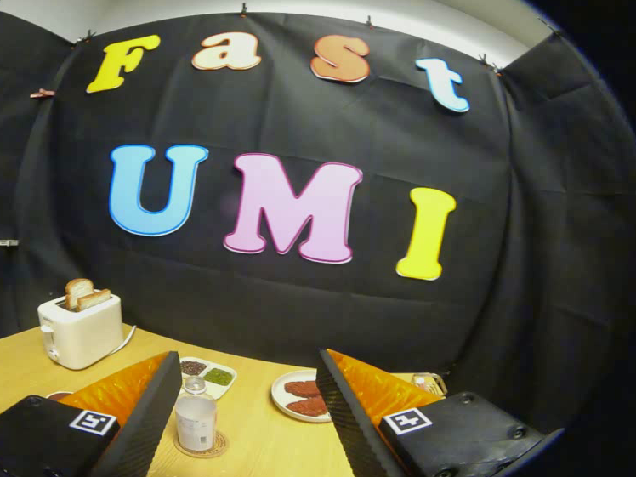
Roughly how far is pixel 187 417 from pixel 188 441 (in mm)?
83

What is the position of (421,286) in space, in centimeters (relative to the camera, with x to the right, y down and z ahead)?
(31.3, 15.6, 78.1)

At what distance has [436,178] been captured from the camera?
30.42 inches

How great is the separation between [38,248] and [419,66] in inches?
64.34

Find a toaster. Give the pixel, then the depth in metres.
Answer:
(80, 332), 0.401 metres

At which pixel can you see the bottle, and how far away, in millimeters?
(195, 422), 265 millimeters

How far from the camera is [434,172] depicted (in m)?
0.771

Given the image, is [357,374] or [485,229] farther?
[485,229]

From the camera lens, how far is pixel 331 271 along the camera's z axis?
751 millimetres

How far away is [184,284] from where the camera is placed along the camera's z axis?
28.23 inches

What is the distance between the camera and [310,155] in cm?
73.4

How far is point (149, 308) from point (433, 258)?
87.3cm

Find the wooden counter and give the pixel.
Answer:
(281, 468)

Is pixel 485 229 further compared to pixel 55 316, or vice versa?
pixel 485 229

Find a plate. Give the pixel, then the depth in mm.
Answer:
(281, 398), 506 mm

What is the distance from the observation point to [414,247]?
0.774 meters

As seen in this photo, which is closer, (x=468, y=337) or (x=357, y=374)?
(x=357, y=374)

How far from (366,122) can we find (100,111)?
2.979ft

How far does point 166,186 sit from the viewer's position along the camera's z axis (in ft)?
2.296

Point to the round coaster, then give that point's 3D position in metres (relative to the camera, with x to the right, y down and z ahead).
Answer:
[218,445], at (-0.135, 0.396, 0.313)

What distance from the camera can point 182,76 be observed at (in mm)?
686

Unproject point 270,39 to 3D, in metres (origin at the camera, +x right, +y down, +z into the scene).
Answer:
(-0.104, -0.773, 0.703)
